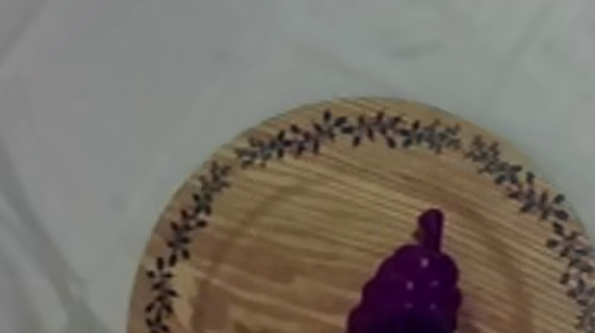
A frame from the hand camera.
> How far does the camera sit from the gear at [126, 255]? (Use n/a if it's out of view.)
n/a
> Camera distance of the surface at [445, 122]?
16.9 inches
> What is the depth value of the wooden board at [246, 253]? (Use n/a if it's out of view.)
17.9 inches
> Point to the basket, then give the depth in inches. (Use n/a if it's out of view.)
n/a
